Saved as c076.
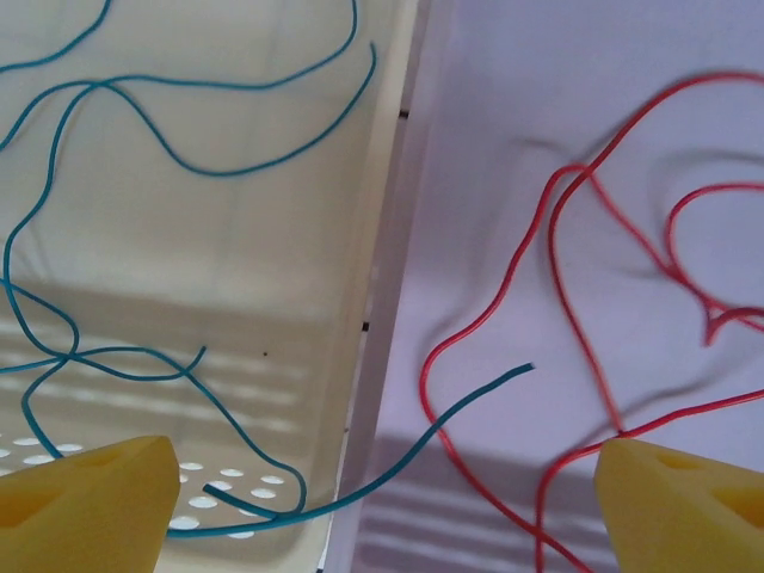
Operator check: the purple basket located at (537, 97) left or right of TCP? right
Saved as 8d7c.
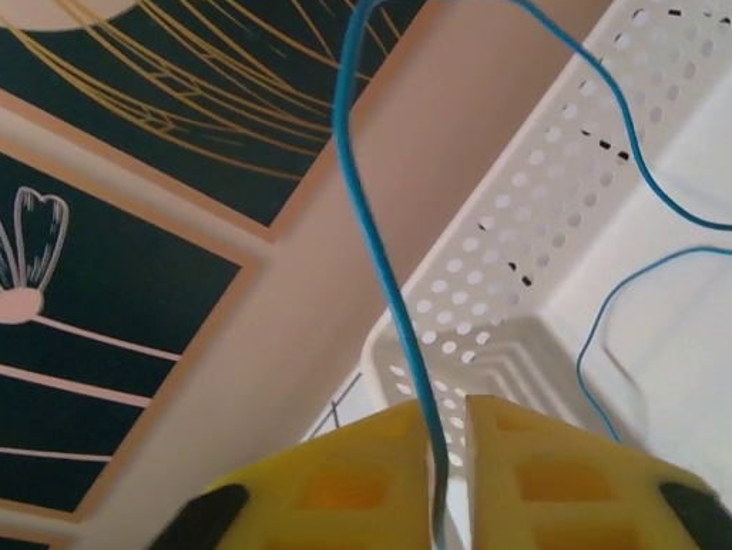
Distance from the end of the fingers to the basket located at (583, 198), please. 24.7 centimeters
